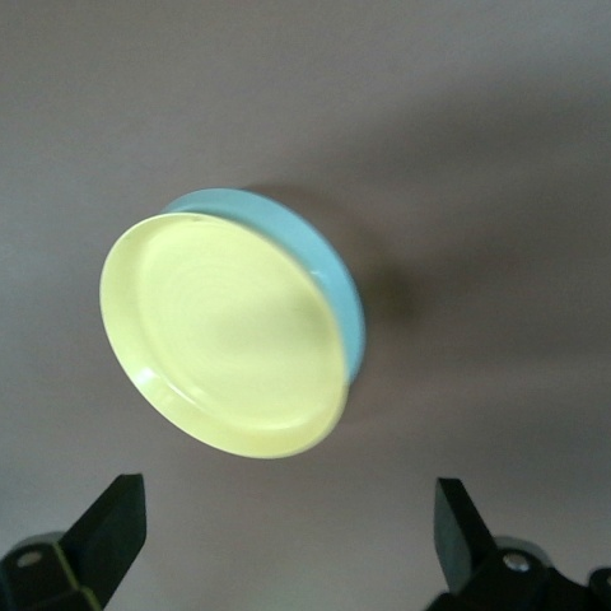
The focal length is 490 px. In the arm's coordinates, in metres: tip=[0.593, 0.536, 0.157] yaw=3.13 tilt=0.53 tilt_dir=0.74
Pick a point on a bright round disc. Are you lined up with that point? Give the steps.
Bright round disc: pixel (223, 331)
Where the gripper would land: (413, 289)
Offset right in the image ~ -0.116 m
Offset up in the image ~ -0.032 m
Image right, in the arm's axes = (cos(yaw), sin(yaw)) = (cos(3.13), sin(3.13)) = (-1.000, 0.012)
Image up, in the arm's axes = (-sin(yaw), cos(yaw)) = (-0.012, -1.000)
Move = offset right * image right + offset up * image up = -0.116 * (-1.000, 0.012) + (-0.032) * (-0.012, -1.000) = (0.116, 0.031) m
Target = tip + move = (0.593, 0.536) + (0.116, 0.031) = (0.709, 0.567) m
Distance to move = sqrt(0.116**2 + 0.031**2) = 0.120 m
Lined up (within 0.02 m)? 0.120 >= 0.02, so no
